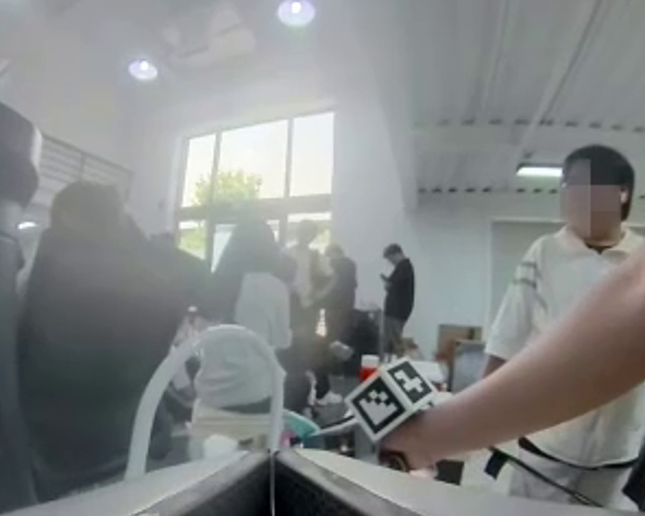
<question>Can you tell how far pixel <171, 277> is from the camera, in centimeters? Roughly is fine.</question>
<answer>About 76 cm.</answer>
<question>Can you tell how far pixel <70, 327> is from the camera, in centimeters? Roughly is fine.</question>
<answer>About 52 cm.</answer>
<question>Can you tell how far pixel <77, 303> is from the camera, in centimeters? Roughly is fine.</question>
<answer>About 52 cm.</answer>
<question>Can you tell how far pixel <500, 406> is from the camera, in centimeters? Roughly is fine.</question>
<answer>About 32 cm.</answer>
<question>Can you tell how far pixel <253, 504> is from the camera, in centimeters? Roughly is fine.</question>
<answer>About 9 cm.</answer>
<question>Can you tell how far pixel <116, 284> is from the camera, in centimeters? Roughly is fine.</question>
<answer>About 60 cm.</answer>
